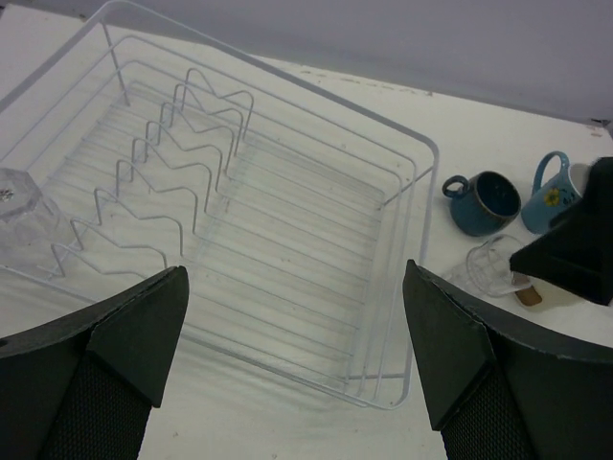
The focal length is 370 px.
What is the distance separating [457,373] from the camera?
0.094m

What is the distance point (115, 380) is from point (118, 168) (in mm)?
372

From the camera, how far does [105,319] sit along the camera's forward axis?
9.3 centimetres

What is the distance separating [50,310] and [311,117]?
407mm

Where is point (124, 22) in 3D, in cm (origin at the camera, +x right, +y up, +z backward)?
(-28.3, 31.6, -55.4)

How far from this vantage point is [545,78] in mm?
717

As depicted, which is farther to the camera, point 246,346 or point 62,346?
point 246,346

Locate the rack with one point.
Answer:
(287, 220)

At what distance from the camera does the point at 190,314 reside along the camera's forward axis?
38.0 cm

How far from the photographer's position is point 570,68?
699 millimetres

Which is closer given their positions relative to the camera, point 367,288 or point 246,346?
point 246,346

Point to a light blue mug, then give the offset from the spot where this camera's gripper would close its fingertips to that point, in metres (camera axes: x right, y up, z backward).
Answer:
[553,192], offset (0.351, 0.083, -0.379)

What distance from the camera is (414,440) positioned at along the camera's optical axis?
388 mm

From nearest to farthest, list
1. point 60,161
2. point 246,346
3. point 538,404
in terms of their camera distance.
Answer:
point 538,404 → point 246,346 → point 60,161

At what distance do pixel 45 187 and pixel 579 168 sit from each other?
69.0 cm

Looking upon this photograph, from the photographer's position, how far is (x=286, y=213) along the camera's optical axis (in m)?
0.469

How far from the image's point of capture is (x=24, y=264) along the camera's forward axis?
35.3 cm

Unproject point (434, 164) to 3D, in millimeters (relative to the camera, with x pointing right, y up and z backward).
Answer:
(139, 78, -425)

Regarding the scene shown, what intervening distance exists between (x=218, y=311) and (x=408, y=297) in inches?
11.39
